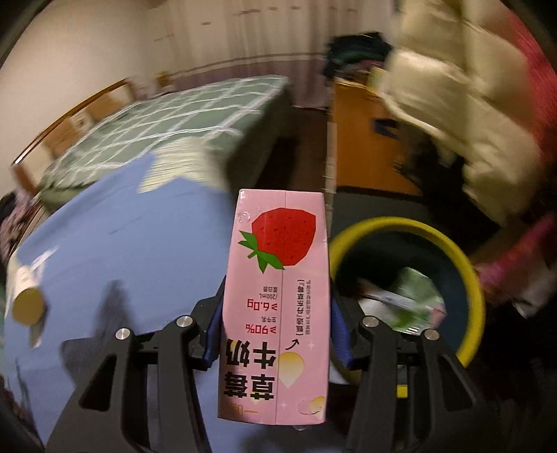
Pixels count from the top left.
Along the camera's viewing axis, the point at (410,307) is 11 in out.
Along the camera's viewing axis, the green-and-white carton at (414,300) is 11 in out.
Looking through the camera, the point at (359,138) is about 27 in away.
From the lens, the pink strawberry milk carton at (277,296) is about 4 in away.
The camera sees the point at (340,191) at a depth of 21 in.
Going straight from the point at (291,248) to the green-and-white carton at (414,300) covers 11 in.
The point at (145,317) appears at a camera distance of 6 in.
